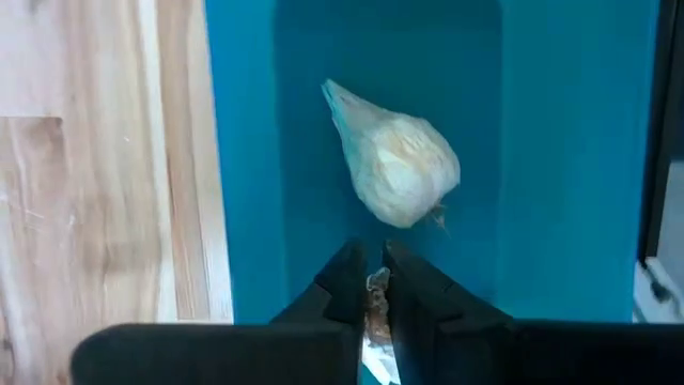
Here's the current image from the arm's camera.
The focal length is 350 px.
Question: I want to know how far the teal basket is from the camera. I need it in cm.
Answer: About 16.0 cm

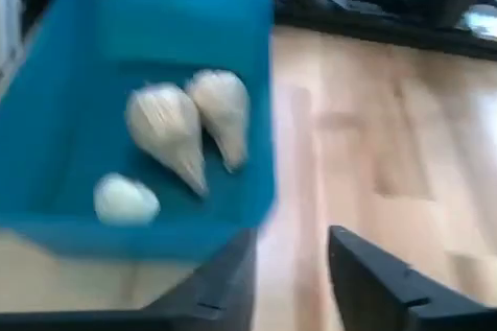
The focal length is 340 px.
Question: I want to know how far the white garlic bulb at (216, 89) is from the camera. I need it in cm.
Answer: About 21.9 cm

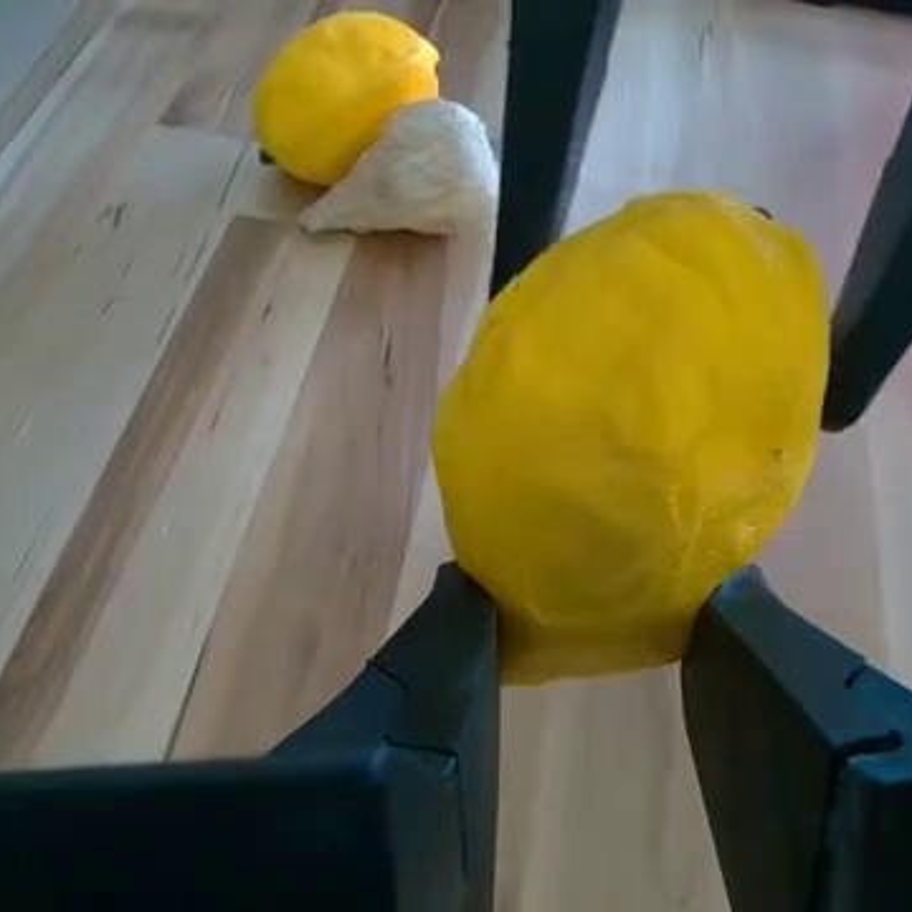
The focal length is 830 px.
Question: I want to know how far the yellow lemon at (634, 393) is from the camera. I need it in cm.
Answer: About 8.8 cm

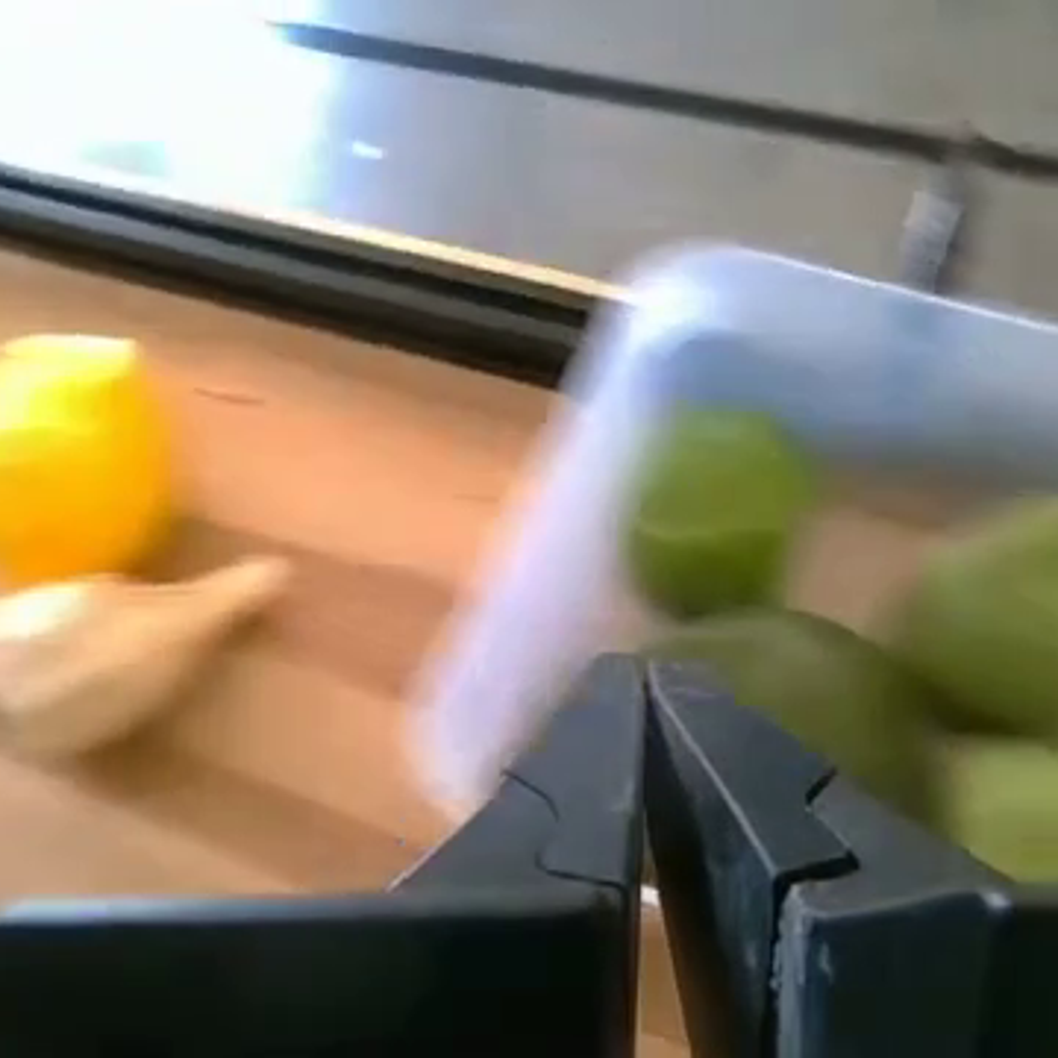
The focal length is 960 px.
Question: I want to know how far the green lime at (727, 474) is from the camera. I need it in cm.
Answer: About 19.8 cm

